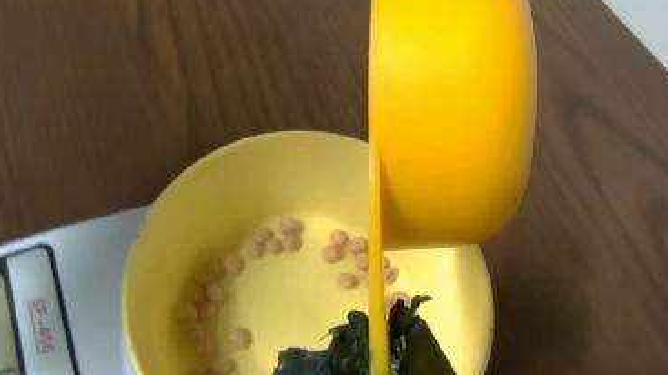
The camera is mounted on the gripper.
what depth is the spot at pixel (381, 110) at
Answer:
Depth: 9.7 cm.
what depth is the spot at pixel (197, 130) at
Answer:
Depth: 31.7 cm.
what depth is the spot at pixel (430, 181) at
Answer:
Depth: 10.1 cm.
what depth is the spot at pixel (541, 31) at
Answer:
Depth: 42.0 cm.
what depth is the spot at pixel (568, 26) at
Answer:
Depth: 42.9 cm.
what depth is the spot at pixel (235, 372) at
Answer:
Depth: 21.5 cm.
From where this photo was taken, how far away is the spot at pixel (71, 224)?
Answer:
Somewhere near 27.6 cm.
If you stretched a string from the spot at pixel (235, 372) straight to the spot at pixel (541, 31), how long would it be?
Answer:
Around 33.0 cm, point to point.
